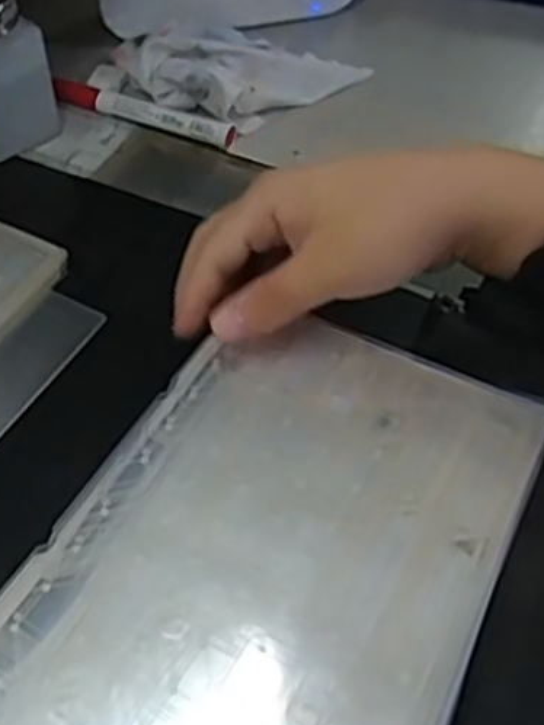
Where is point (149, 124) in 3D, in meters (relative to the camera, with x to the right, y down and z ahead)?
(-0.082, -0.159, 0.579)

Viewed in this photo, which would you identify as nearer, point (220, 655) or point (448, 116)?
point (220, 655)

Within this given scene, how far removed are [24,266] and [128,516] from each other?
0.184m

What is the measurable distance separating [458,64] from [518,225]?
11.29 inches

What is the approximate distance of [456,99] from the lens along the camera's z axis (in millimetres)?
608

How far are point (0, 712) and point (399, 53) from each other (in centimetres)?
51.0

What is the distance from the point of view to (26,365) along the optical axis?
1.489ft

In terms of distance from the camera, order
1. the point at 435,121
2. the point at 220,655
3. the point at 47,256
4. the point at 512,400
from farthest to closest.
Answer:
the point at 435,121 > the point at 47,256 > the point at 512,400 > the point at 220,655

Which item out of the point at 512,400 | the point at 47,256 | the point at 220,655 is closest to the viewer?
the point at 220,655

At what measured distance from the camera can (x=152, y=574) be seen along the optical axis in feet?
1.147

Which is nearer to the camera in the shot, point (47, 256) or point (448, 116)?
point (47, 256)

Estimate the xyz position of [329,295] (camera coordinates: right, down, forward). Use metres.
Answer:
(0.023, -0.030, 0.396)

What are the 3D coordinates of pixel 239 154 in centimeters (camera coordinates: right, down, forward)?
(-2.2, -13.4, 57.0)

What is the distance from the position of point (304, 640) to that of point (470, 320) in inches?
6.36

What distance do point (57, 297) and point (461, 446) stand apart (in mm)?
223

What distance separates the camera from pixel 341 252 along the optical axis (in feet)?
1.284

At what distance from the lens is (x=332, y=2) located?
0.662 metres

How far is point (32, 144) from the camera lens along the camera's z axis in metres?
0.564

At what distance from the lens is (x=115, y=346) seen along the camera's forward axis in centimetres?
46.5

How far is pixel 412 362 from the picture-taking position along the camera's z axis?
41.9cm

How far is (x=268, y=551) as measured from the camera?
359 millimetres

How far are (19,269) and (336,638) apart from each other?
0.263 metres
